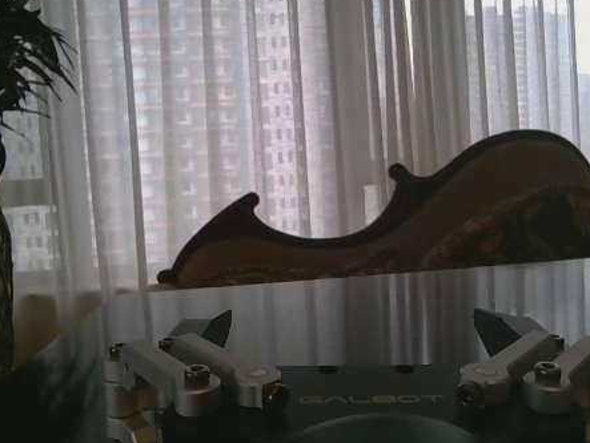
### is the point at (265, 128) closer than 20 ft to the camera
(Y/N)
Y

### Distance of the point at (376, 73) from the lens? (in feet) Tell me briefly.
Looks like 8.1 ft.

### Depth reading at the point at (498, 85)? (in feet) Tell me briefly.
About 8.3 ft.

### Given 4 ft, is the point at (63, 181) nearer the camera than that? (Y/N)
N

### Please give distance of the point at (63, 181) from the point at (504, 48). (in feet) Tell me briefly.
Straight line: 7.2 ft.

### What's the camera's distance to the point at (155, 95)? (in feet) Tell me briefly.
Around 7.9 ft.

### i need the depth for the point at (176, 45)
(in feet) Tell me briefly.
Somewhere near 7.9 ft.

